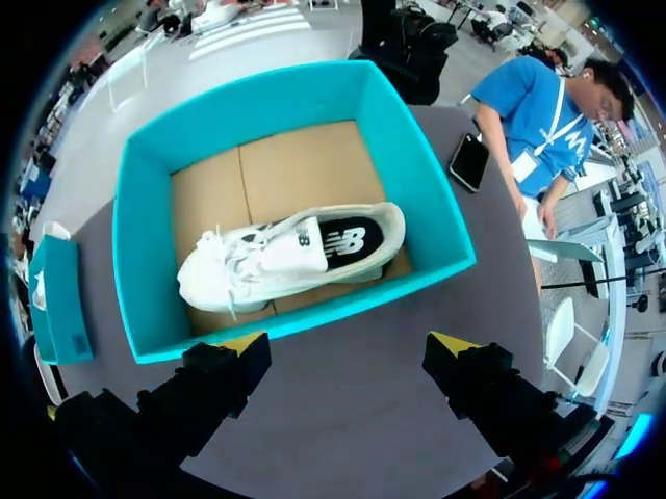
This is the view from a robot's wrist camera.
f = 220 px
Input: Tell me the distance between the camera and point (x=170, y=184).
Output: 0.276 meters
Input: Between point (x=406, y=73) and the white shoe at (x=282, y=259), how far is it?
Output: 0.987 meters
Input: Point (x=518, y=277) is less than 0.26 meters from camera, true?
Output: No
Input: Need depth of the white shoe at (x=282, y=259) from the camera.
Output: 0.201 meters
Input: Check the photo: how much farther is point (x=406, y=73) than point (x=313, y=421)?
Output: 0.417 meters
Input: Estimate the camera's range to point (x=509, y=222).
Output: 0.373 meters
